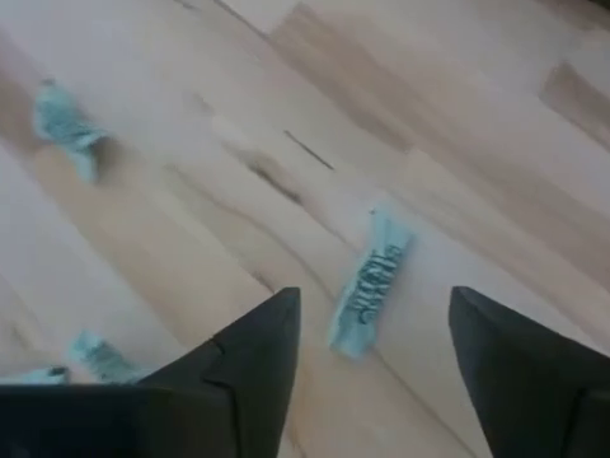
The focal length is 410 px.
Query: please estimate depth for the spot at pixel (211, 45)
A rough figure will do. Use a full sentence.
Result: In this image, the depth of the spot at pixel (211, 45) is roughly 21cm.
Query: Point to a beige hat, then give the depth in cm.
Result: I don't see any beige hat in this image.
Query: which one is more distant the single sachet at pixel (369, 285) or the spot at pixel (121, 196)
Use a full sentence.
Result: Between the single sachet at pixel (369, 285) and the spot at pixel (121, 196), the object deeper in the scene is the spot at pixel (121, 196).
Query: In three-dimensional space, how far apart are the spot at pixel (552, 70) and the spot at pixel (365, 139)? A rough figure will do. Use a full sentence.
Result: Going straight from the spot at pixel (552, 70) to the spot at pixel (365, 139) covers 8cm.
